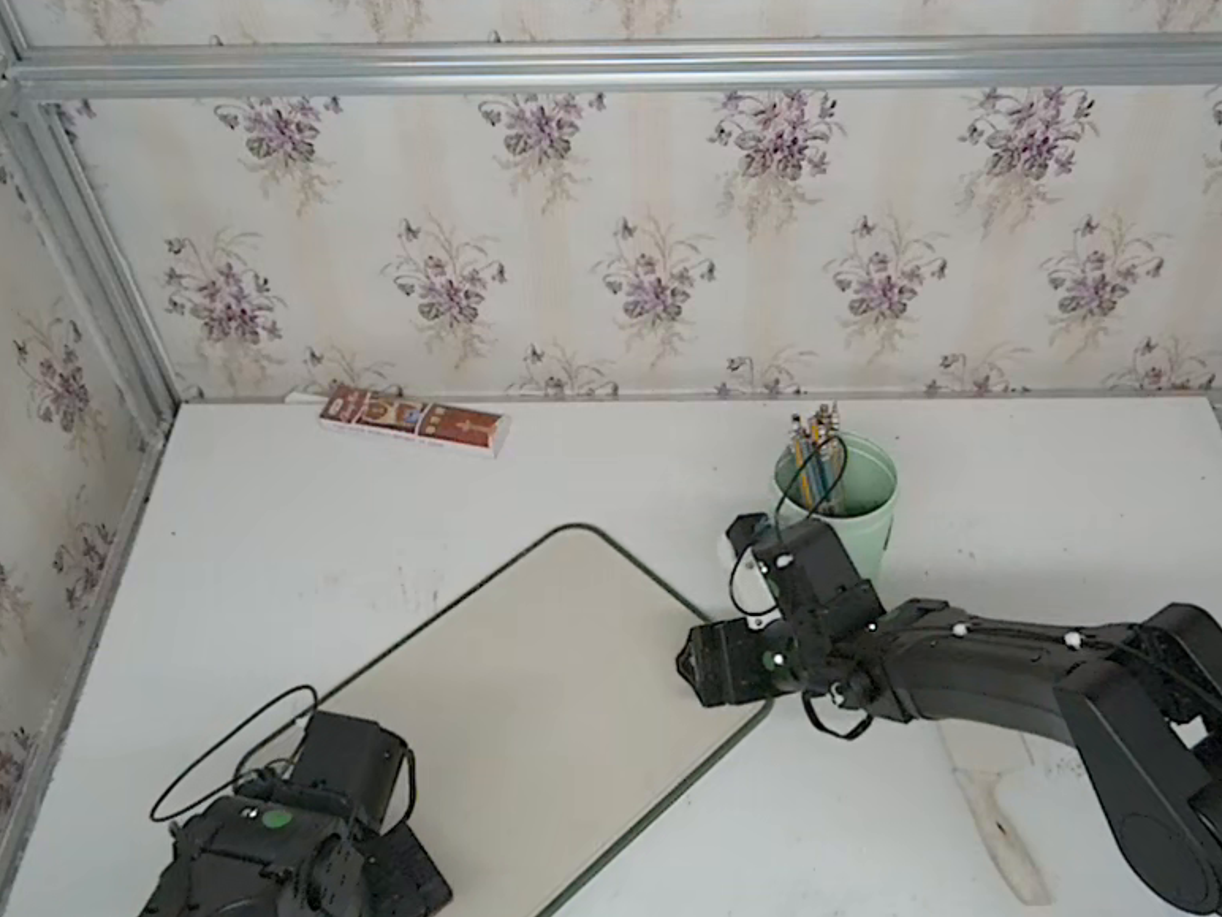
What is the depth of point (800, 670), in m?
0.857
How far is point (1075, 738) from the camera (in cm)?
56.9
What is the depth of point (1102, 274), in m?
1.179
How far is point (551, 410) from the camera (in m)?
1.248
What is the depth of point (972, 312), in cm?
120.3
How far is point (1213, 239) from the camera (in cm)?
113.4
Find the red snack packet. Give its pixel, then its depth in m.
(347, 407), 1.205 m
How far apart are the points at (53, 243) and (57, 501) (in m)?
0.239
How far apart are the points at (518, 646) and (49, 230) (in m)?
0.574
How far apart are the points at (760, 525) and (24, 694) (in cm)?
66.5
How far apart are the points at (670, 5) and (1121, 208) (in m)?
0.477
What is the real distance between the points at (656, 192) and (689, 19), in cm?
16.9
